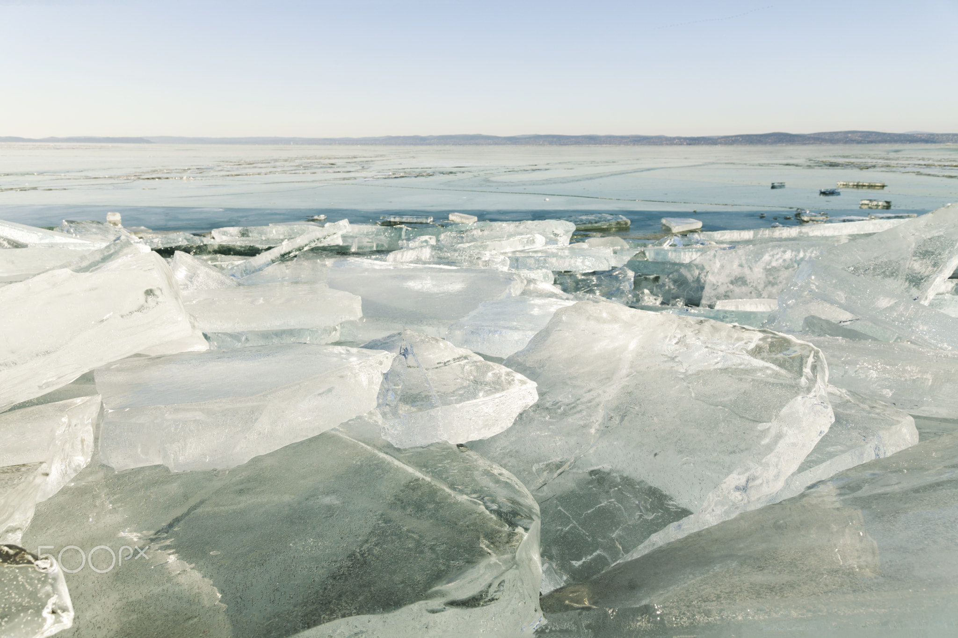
If you measured straight from the jagged ice shard at (659, 422) to the point at (562, 474) with a ruler, what would you get in cm? -> around 20.2 cm
Does the jagged ice shard at (659, 422) fall at a range of less than 200 cm from the camera? -> yes
Which one is less deep in the scene, the point at (892, 384) or the point at (562, 474)? -> the point at (562, 474)
What's the depth of the point at (798, 374) in this frame in cm? -> around 119.0 cm
Say the depth of the point at (308, 499). I need it in cm. -> around 103.8 cm
